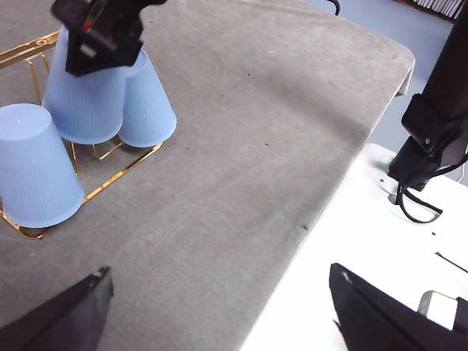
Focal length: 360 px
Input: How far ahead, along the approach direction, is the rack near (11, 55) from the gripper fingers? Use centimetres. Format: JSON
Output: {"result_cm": 26.8}
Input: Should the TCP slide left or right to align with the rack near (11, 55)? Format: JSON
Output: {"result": "left"}
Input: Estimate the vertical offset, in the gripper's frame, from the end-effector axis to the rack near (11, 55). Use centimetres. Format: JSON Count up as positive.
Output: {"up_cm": 7.1}
